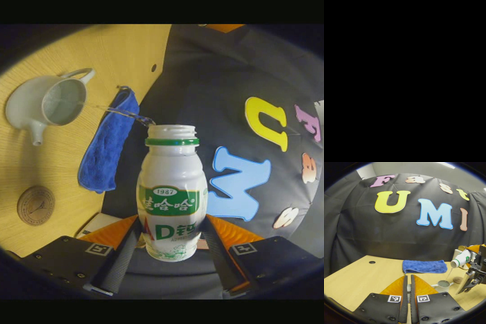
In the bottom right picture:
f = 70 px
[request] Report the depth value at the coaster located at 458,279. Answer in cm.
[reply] About 32.2cm
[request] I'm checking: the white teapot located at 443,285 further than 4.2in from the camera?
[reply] Yep
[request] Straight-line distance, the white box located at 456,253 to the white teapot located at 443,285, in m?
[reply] About 0.529m
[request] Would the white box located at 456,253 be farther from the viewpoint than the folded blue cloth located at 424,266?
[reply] Yep
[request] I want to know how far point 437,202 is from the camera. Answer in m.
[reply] About 0.606m
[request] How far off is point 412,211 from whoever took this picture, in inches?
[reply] About 25.0in
